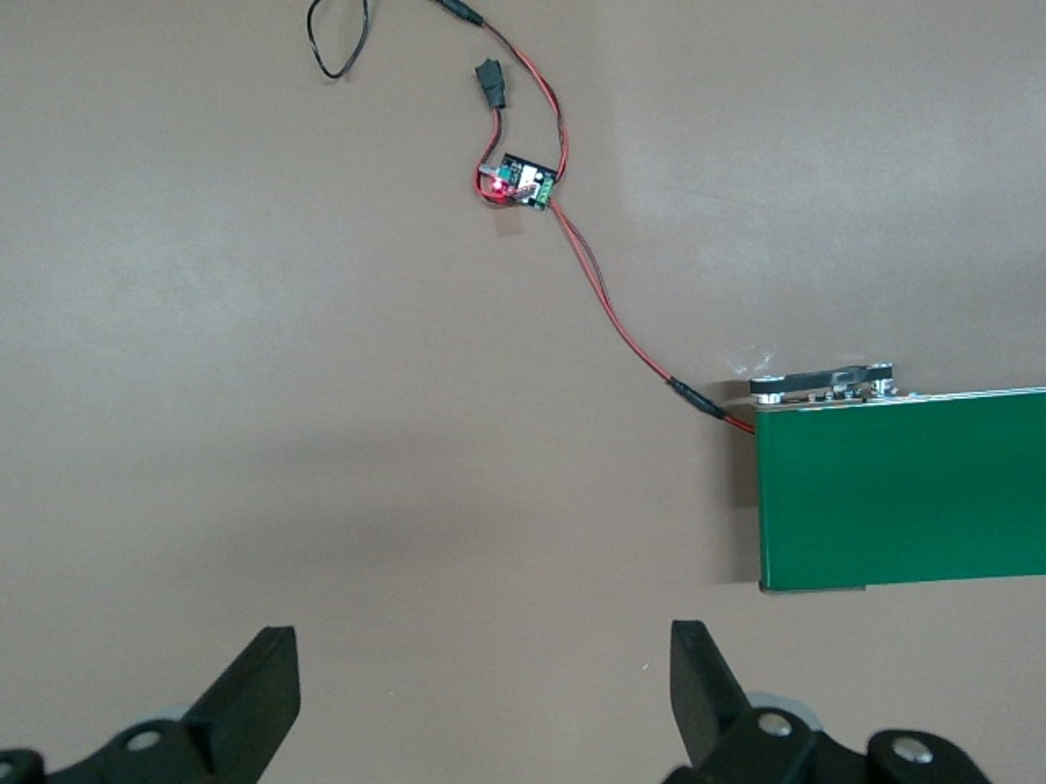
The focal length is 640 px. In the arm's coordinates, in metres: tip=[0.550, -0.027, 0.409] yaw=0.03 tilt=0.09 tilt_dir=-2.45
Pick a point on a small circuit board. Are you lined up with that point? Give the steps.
Small circuit board: at (525, 183)
Spot straight below the gripper: (550, 401)
Error right in the picture ≈ -0.016 m
Error up in the picture ≈ 0.190 m
Picture right, in the arm's axes = (cos(yaw), sin(yaw)) = (cos(0.03), sin(0.03)) = (1.000, 0.030)
Picture up, in the arm's axes = (-sin(yaw), cos(yaw)) = (-0.030, 1.000)
Move = error right × picture right + error up × picture up = -0.016 × (1.000, 0.030) + 0.190 × (-0.030, 1.000) = (-0.022, 0.190) m
Goal = tip + move = (0.550, -0.027) + (-0.022, 0.190) = (0.528, 0.163) m
Distance to move = √((-0.022)² + 0.190²) = 0.191 m
Lined up (within 0.02 m)? 0.191 ≥ 0.02, so no
